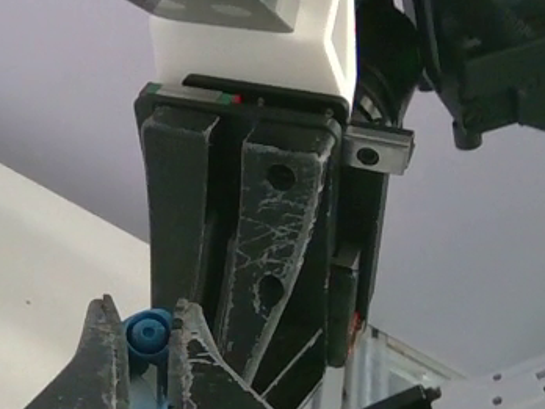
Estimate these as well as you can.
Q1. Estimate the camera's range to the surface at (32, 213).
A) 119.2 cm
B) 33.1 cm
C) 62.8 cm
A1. C

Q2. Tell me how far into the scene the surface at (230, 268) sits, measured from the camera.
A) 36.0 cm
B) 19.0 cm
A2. B

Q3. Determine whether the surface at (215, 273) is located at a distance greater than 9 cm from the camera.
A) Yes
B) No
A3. A

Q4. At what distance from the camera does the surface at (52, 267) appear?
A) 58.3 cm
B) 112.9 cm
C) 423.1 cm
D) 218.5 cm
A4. A

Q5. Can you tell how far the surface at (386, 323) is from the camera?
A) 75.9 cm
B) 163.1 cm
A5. A

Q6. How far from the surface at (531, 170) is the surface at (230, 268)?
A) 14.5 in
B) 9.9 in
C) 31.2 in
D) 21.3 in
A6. D

